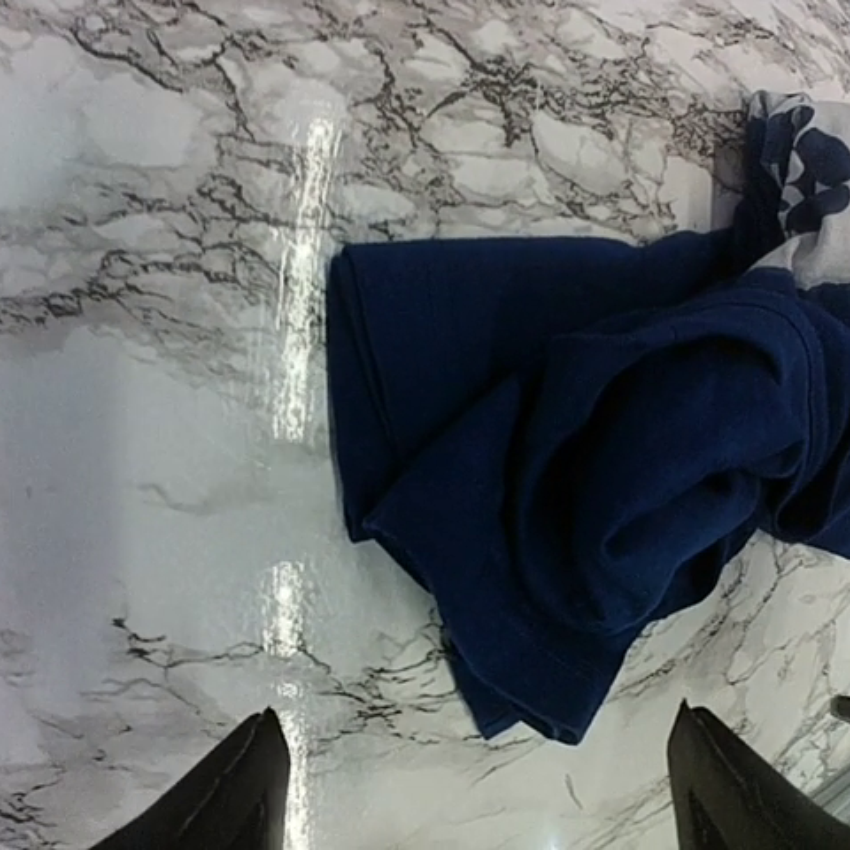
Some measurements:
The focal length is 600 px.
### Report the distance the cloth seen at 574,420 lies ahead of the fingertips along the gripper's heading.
~77 millimeters

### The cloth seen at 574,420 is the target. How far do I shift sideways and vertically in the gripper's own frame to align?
right by 25 millimeters, then up by 28 millimeters

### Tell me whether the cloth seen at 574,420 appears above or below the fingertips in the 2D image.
above

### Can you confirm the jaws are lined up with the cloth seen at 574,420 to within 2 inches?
yes

